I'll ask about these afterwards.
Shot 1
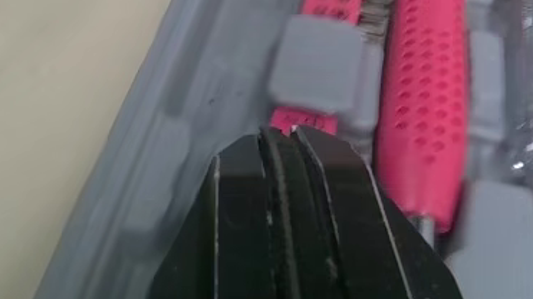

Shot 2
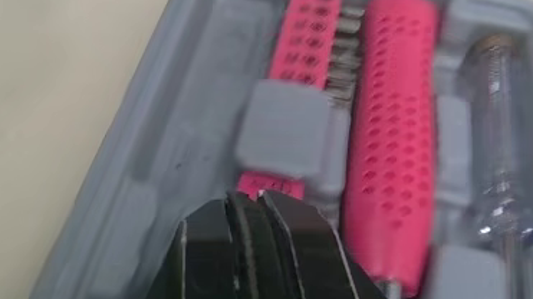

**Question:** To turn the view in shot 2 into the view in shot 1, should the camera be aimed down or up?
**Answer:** down

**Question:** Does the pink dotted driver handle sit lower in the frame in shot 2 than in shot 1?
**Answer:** yes

